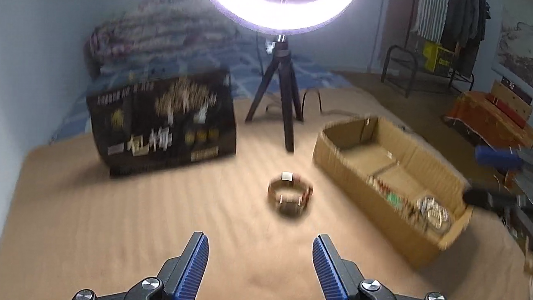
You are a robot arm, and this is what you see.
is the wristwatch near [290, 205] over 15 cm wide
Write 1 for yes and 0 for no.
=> 0
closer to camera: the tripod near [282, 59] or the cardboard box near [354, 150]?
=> tripod
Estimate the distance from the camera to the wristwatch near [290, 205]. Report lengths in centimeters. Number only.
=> 31.5
